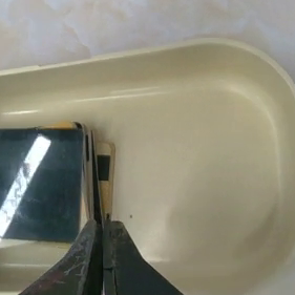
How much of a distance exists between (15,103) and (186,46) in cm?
9.7

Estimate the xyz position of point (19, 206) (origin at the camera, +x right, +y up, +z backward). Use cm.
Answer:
(-6.3, -2.9, -21.7)

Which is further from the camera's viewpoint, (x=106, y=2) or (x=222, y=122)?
(x=106, y=2)

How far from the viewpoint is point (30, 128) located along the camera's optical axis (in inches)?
8.74

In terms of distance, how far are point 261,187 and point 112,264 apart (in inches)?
5.01

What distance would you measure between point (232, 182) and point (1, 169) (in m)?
0.11

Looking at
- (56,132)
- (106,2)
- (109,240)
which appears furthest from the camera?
(106,2)

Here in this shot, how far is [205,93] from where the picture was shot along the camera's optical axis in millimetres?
226

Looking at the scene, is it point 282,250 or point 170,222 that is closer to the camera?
point 282,250

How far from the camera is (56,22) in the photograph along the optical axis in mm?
250

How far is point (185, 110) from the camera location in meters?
0.23

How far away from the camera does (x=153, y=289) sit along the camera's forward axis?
8.9 cm

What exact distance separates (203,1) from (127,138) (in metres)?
0.08

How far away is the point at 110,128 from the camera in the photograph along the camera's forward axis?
0.769 ft

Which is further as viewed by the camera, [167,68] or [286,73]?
[167,68]

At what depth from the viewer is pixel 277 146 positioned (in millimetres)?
215

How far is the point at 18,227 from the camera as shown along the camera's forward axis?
0.21 m

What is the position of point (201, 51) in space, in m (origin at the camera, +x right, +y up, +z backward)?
(0.024, 0.043, -0.207)

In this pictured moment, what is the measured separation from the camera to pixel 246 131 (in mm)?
220

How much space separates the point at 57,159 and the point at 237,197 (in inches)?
3.45

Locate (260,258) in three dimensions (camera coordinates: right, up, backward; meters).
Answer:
(0.051, -0.051, -0.208)

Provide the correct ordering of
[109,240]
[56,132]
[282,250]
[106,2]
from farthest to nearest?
[106,2] → [56,132] → [282,250] → [109,240]
